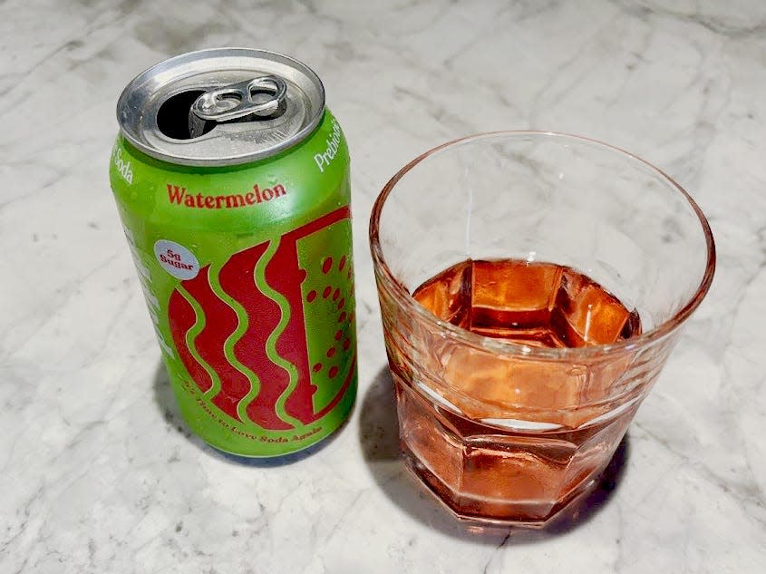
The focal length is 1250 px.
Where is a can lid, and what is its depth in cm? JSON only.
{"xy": [220, 106], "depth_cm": 33.3}
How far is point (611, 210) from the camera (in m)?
0.380
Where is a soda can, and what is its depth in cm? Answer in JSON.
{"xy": [244, 244], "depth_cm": 31.9}
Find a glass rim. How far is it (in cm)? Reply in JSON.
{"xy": [518, 347], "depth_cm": 30.8}
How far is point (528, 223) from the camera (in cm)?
39.7
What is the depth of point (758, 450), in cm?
38.2
